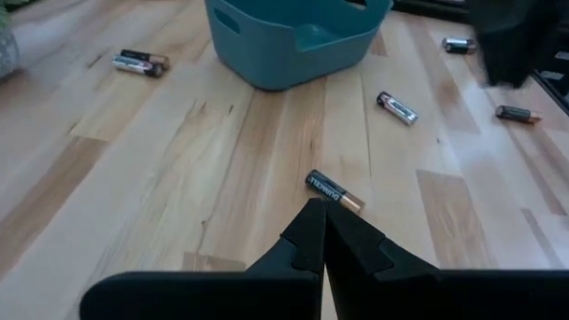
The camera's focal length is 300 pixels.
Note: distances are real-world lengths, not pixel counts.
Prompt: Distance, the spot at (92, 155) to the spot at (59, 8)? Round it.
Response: 0.30 meters

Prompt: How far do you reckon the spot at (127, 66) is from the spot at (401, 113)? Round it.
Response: 0.29 meters

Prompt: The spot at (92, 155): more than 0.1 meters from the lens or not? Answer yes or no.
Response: yes

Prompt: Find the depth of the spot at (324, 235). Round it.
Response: 0.09 meters

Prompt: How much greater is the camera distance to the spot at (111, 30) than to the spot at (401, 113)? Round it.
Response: 0.06 meters

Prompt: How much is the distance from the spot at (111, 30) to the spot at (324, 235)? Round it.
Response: 0.42 meters

